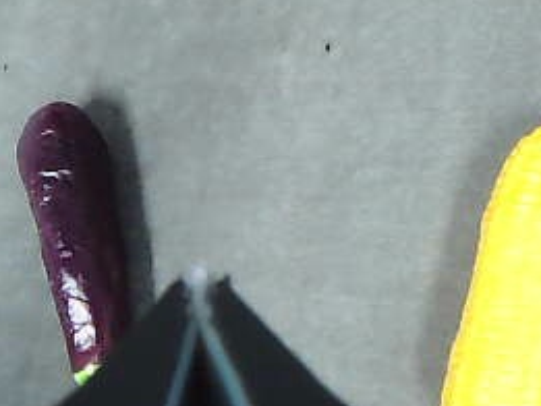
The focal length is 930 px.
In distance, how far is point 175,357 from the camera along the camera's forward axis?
10.6 cm

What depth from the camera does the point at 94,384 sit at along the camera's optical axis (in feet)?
0.321

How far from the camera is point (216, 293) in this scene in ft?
0.409

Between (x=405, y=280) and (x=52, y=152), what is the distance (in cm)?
18.5

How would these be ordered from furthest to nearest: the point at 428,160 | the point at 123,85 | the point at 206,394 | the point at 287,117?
the point at 123,85
the point at 287,117
the point at 428,160
the point at 206,394

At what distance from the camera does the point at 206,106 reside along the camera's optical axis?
47.5 centimetres

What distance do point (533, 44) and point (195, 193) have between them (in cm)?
17.3

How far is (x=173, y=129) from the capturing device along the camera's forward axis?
48.1 cm

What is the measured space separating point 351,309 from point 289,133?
90 millimetres

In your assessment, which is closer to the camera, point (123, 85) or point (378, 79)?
point (378, 79)

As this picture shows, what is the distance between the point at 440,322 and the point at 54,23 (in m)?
0.291

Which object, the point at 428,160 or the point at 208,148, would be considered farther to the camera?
the point at 208,148

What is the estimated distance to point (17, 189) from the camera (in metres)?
0.522

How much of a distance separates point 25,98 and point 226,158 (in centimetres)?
14.9

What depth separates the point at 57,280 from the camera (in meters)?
0.453

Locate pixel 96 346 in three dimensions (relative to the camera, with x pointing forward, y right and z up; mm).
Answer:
(440, -82, -67)

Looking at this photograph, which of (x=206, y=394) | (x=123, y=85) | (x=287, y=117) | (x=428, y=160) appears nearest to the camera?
(x=206, y=394)

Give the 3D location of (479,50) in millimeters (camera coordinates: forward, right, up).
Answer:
(413, 92, 67)

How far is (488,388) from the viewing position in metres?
0.336

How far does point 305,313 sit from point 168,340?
1.038 feet

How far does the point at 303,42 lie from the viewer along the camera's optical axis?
0.457 meters

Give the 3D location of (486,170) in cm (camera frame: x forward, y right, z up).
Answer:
(39.9, 9.0, 1.4)
